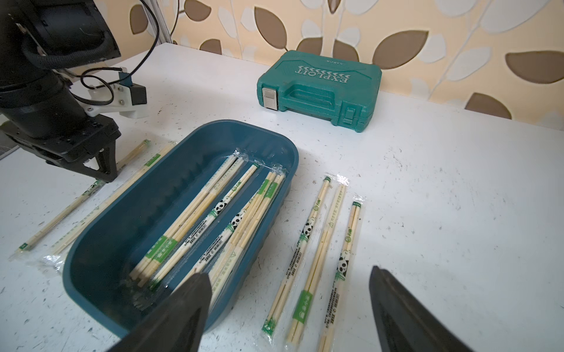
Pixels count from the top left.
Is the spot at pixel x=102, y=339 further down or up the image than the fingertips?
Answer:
In the image, the spot at pixel x=102, y=339 appears further down.
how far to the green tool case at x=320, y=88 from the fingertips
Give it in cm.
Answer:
Close to 38.7 centimetres.
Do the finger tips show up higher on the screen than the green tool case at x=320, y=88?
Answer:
No.
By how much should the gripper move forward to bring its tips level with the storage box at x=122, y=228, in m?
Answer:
0.115 metres from the fingertips.
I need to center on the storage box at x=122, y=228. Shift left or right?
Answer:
Left for the storage box at x=122, y=228.
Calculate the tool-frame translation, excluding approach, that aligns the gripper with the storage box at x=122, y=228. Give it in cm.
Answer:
It's 19.3 centimetres left and 6.9 centimetres down in the gripper's frame.
